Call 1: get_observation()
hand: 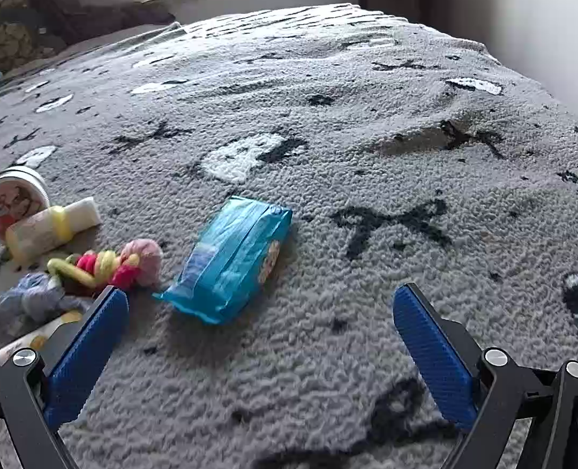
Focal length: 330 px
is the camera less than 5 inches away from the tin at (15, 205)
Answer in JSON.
{"answer": false}
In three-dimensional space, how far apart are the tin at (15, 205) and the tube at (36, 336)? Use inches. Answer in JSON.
{"answer_in": 5.0}
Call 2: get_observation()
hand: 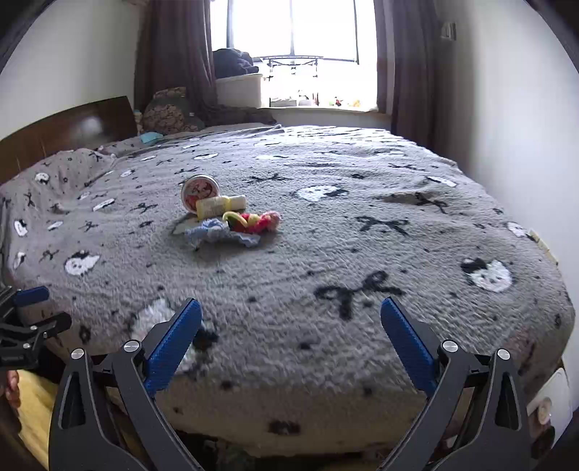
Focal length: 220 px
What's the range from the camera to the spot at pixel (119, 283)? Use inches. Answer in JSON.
{"answer_in": 8.5}
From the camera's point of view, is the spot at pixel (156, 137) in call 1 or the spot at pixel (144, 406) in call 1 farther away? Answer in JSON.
{"answer": "spot at pixel (156, 137) in call 1"}
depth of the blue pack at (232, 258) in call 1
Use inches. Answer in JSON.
{"answer_in": 6.9}
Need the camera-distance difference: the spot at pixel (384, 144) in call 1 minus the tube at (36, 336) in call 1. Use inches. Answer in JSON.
{"answer_in": 5.3}
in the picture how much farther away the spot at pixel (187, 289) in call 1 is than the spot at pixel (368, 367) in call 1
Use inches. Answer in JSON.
{"answer_in": 0.9}
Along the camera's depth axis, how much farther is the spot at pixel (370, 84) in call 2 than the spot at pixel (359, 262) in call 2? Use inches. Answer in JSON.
{"answer_in": 51.1}
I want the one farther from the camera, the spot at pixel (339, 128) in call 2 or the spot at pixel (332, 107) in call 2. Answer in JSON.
{"answer": "spot at pixel (332, 107) in call 2"}
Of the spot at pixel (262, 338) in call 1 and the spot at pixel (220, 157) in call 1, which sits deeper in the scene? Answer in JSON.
{"answer": "spot at pixel (220, 157) in call 1"}
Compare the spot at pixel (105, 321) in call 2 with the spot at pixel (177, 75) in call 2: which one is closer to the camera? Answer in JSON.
{"answer": "spot at pixel (105, 321) in call 2"}
